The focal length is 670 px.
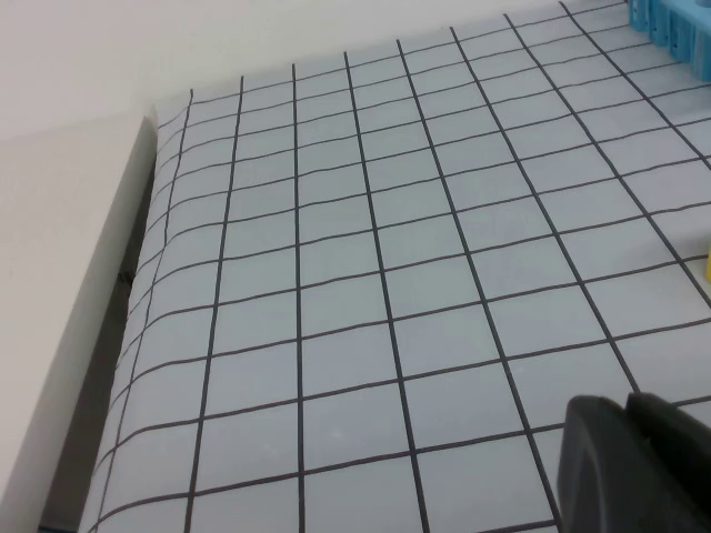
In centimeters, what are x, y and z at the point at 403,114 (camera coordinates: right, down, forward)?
(3.5, -12.2, 52.2)

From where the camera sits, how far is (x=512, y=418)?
0.29 meters

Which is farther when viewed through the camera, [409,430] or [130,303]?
[130,303]

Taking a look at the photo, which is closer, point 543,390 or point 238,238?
point 543,390

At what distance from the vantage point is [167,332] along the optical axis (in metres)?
0.38

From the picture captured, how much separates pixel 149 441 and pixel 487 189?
9.66 inches

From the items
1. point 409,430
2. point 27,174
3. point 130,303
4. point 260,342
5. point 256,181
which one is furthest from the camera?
point 27,174

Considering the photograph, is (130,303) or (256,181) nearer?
(130,303)

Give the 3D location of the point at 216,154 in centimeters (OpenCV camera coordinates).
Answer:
(-11.2, -9.3, 53.1)

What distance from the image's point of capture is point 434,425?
0.29 meters

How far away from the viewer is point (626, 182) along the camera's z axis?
0.40 metres

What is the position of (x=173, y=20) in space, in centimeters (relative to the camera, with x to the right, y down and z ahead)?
(-16.1, -22.0, 59.3)

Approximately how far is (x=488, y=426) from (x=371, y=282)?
0.383 ft

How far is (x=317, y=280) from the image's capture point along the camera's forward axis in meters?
0.39

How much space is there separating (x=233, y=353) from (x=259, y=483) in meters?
0.08

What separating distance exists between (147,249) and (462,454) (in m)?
0.27

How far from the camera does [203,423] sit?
32.0 cm

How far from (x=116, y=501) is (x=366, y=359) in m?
0.13

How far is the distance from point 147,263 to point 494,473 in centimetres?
26.9

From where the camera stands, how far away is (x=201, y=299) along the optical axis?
394 mm

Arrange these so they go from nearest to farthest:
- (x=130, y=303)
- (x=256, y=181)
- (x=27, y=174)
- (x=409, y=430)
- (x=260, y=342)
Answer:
(x=409, y=430)
(x=260, y=342)
(x=130, y=303)
(x=256, y=181)
(x=27, y=174)

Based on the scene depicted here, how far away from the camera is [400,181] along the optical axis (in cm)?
45.1

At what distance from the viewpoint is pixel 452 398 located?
0.30m
